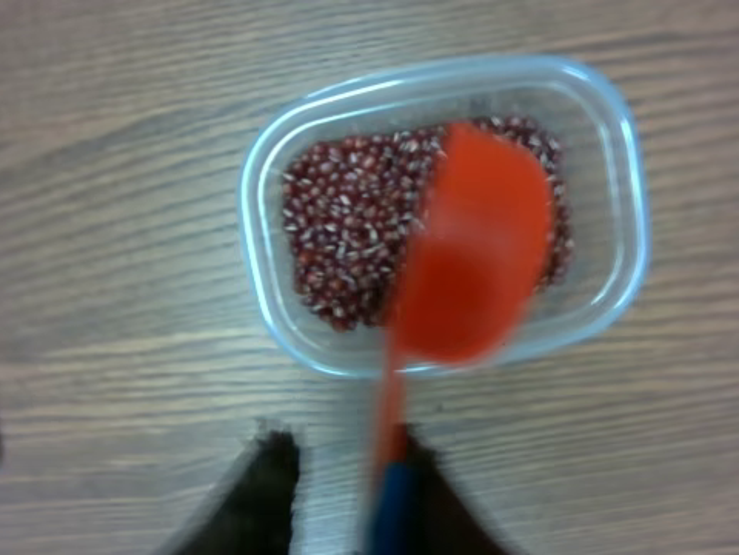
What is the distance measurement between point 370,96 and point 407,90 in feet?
0.05

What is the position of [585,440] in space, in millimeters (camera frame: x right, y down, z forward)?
(121, 91, 283)

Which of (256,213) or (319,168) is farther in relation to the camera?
(319,168)

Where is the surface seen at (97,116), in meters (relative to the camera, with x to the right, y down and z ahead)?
(-0.146, -0.087, 0.262)

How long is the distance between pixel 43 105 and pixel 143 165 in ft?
0.21

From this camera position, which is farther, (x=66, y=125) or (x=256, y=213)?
(x=66, y=125)

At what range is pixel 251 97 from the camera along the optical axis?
0.861ft

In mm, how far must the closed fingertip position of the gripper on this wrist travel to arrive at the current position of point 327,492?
209

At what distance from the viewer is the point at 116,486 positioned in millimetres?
282

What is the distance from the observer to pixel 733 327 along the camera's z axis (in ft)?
0.91

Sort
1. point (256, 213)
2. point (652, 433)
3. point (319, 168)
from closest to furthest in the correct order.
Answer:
point (256, 213) → point (319, 168) → point (652, 433)

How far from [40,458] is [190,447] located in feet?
0.29

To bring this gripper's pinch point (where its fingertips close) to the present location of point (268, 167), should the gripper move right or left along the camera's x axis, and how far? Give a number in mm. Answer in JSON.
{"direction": "left", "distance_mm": 37}

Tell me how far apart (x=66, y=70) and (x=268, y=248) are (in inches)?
6.62

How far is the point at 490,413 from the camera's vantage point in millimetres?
280

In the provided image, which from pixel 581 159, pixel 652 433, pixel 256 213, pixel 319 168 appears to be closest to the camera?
pixel 256 213

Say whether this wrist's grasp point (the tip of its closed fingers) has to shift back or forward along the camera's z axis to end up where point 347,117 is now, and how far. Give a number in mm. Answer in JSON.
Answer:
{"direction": "forward", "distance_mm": 109}

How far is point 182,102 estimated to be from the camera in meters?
0.26

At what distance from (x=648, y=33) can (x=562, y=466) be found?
0.777ft

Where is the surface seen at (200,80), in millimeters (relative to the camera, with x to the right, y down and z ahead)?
(-90, -105, 261)

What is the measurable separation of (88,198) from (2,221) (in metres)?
0.05

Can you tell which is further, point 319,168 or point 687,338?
point 687,338

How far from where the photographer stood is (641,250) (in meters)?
0.20

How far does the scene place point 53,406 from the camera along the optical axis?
0.28 metres

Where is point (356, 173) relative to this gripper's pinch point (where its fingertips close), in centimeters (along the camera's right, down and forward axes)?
(-0.3, -8.2, 13.5)

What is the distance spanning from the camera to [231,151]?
265mm

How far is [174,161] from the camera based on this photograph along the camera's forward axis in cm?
26.5
